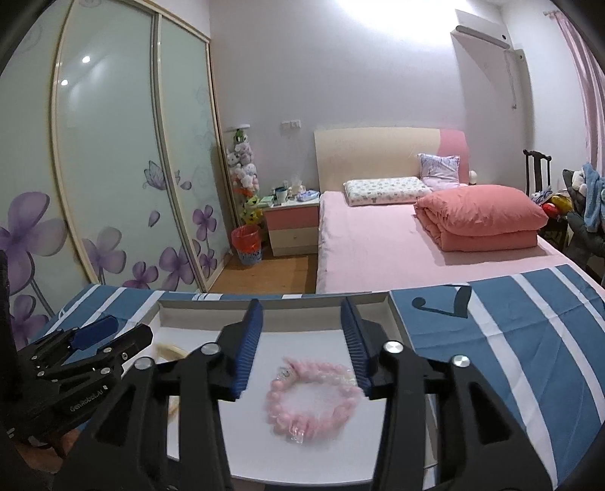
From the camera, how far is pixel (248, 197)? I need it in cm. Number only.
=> 205.7
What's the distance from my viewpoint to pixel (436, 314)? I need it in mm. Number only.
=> 258
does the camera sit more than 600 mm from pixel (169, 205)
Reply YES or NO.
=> YES
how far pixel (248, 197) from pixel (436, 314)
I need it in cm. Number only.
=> 198.6
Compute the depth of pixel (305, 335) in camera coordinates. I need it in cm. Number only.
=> 26.4
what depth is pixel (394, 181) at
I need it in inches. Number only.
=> 70.2
